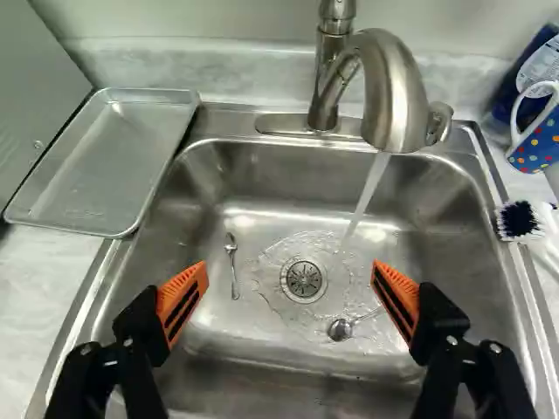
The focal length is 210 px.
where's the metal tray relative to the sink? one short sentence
The metal tray is on the counter to the left of the sink, overlapping its edge.
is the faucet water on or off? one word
On
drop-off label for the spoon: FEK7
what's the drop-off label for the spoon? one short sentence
The spoon's drop-off label is FEK7.
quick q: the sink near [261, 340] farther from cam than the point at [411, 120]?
yes
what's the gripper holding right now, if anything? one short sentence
The gripper isn't holding anything.
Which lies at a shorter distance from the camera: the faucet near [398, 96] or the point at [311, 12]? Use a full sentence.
Comparing the faucet near [398, 96] with the point at [311, 12], the nearer to the camera is the faucet near [398, 96].
